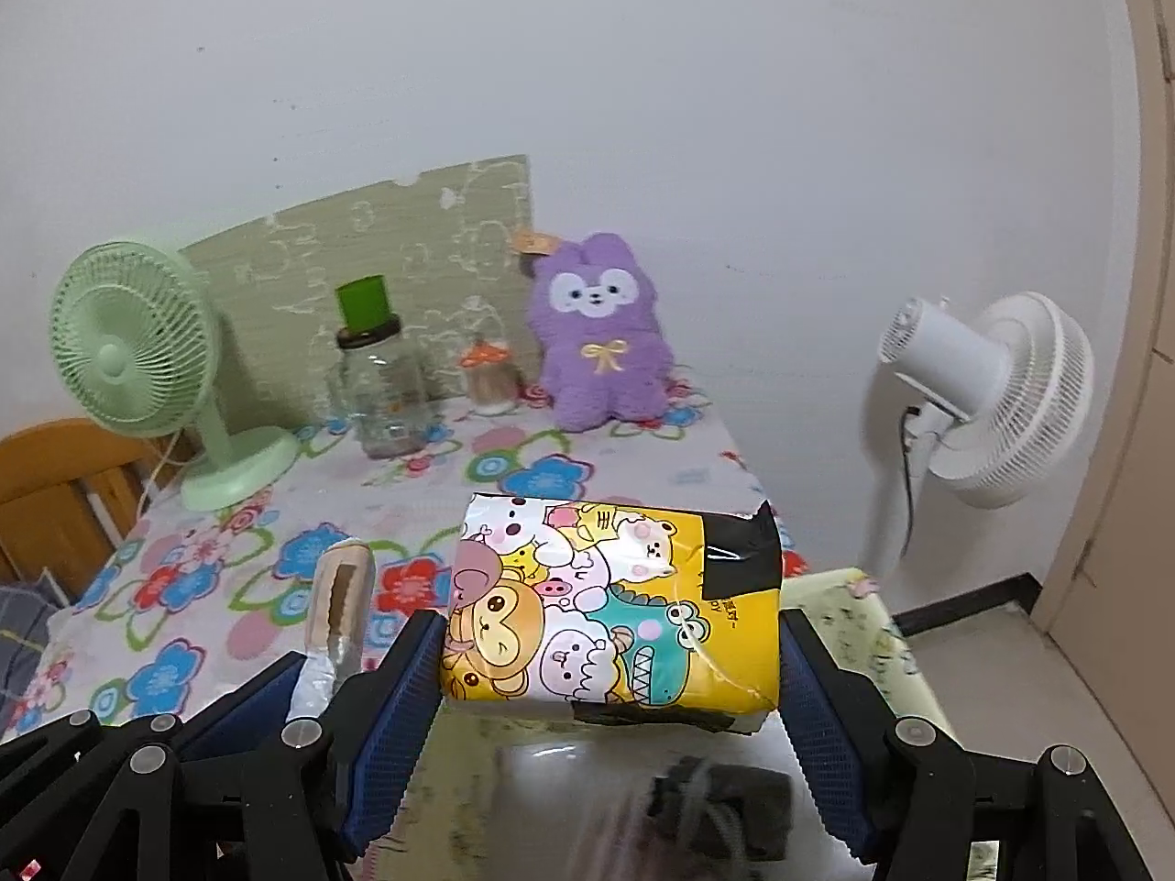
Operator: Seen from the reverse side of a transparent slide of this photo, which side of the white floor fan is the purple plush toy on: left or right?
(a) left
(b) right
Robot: (b) right
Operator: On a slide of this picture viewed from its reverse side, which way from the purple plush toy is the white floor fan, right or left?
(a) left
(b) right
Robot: (a) left
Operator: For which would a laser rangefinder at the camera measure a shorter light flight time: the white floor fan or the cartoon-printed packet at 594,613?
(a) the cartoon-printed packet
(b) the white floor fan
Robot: (a) the cartoon-printed packet
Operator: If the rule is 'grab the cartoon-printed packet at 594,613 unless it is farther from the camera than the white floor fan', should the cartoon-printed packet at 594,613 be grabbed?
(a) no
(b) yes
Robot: (b) yes
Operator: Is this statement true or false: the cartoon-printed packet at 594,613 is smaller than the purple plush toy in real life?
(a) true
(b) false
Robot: (a) true
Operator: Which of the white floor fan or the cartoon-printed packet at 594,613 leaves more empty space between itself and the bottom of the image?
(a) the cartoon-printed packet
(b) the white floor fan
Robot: (b) the white floor fan
